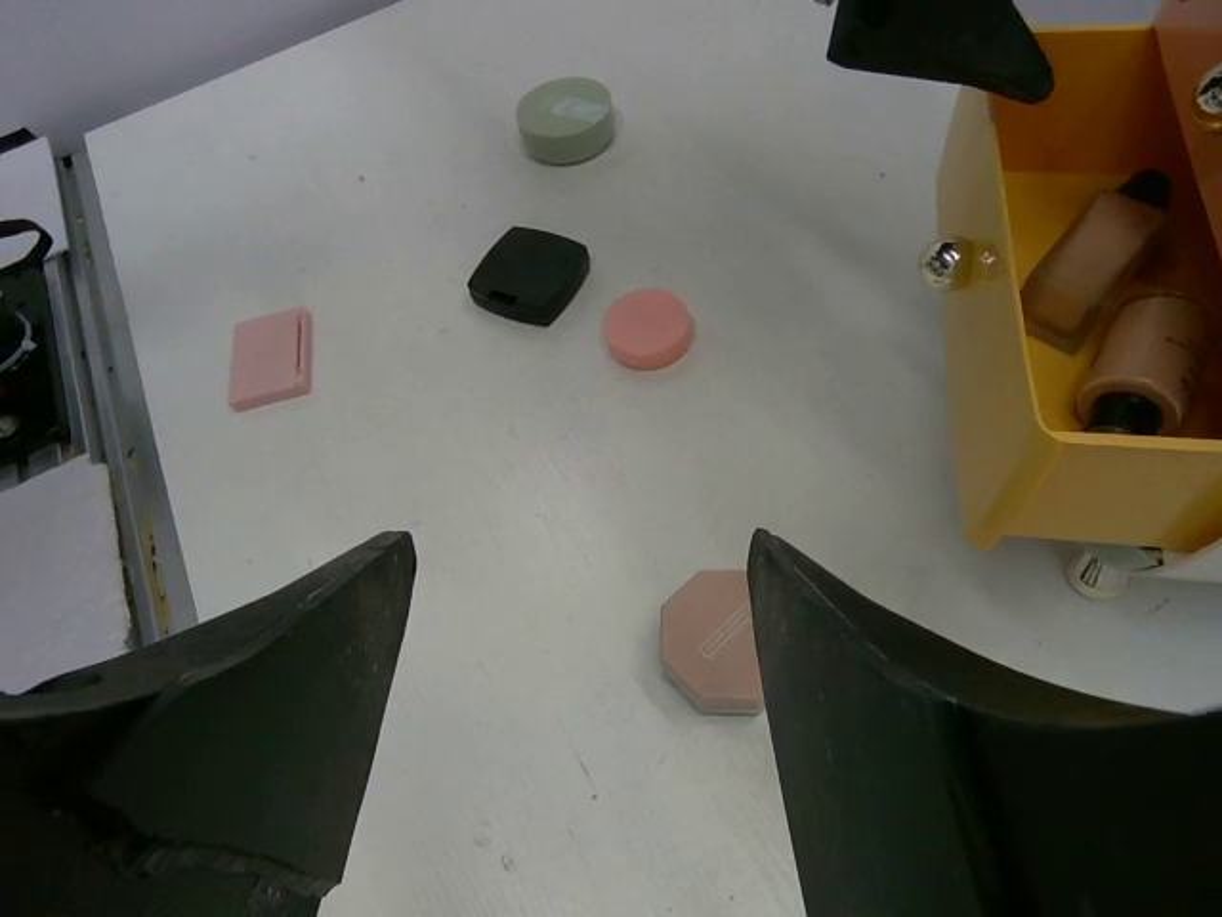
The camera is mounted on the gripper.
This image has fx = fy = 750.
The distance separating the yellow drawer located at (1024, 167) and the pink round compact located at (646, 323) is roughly 22 cm.
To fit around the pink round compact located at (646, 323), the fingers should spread 5 cm.
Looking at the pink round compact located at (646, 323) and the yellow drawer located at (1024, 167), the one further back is the pink round compact.
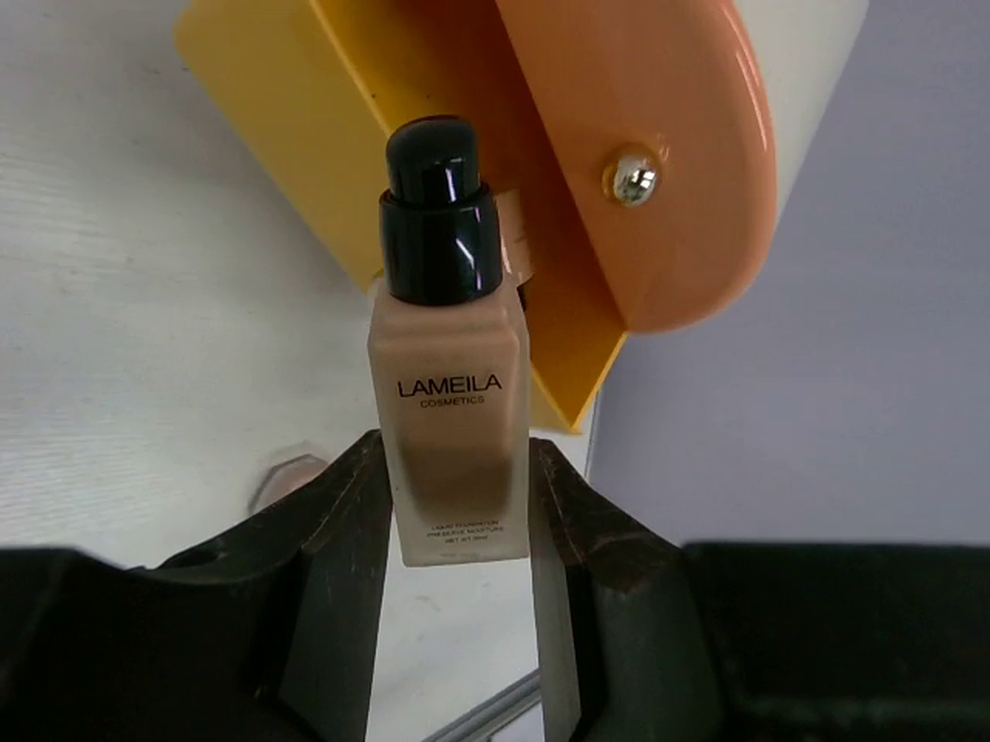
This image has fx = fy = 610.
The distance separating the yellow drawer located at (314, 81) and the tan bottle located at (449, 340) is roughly 12 cm.
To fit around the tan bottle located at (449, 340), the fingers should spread 3 cm.
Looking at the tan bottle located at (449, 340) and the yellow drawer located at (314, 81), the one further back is the yellow drawer.
